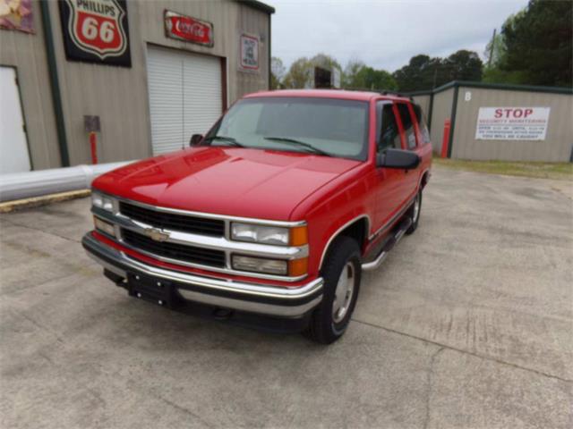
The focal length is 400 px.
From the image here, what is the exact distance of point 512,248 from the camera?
5430 mm

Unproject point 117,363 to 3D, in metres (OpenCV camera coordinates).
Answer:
(-1.17, 1.03, 2.80)

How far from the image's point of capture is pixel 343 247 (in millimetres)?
2889

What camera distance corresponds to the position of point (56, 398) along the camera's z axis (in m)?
2.46

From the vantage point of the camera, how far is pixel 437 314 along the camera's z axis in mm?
3633

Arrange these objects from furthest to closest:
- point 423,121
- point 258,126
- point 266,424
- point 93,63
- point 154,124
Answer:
point 154,124 → point 93,63 → point 423,121 → point 258,126 → point 266,424

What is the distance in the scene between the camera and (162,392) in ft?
8.30

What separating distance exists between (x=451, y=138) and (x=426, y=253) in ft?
37.8

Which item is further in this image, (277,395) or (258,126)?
(258,126)

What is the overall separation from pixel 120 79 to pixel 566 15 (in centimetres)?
3123

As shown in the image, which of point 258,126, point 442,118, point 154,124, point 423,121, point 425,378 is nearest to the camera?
point 425,378

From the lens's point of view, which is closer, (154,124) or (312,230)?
(312,230)

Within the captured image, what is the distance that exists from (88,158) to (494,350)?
29.2 ft

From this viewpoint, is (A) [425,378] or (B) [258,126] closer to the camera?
(A) [425,378]

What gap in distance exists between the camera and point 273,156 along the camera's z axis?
3.32 meters

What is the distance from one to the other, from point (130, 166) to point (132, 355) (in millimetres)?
1474

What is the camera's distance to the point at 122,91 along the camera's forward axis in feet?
31.6

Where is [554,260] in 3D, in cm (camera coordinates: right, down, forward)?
(334, 57, 504)

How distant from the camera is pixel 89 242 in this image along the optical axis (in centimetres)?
318

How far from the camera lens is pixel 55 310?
3459mm

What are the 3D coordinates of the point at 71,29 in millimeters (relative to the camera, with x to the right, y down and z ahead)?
(-4433, -3825, 8328)

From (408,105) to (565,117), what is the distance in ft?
41.4

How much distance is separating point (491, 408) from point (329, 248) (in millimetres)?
1394
